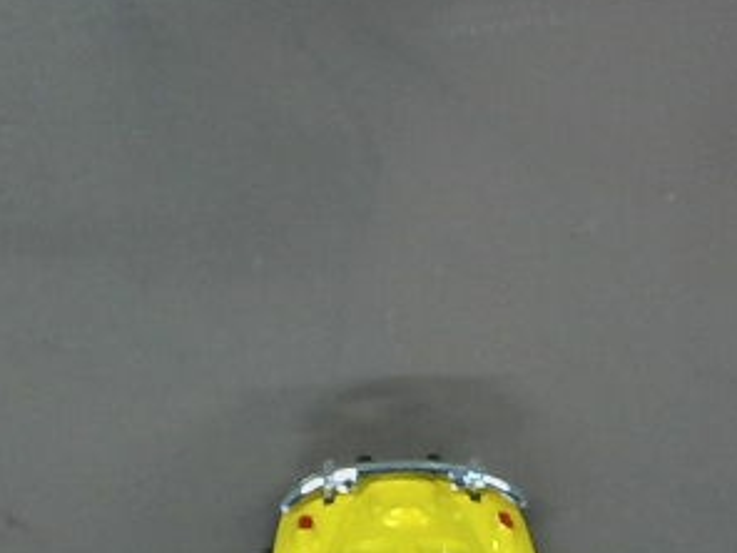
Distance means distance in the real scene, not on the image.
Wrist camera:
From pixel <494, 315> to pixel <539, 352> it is 1.0 cm.
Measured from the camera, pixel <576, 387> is 20.5 cm away.
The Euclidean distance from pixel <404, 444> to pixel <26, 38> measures 9.7 cm.
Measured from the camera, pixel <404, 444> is 20.6 cm away.
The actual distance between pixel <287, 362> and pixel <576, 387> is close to 5.1 cm.
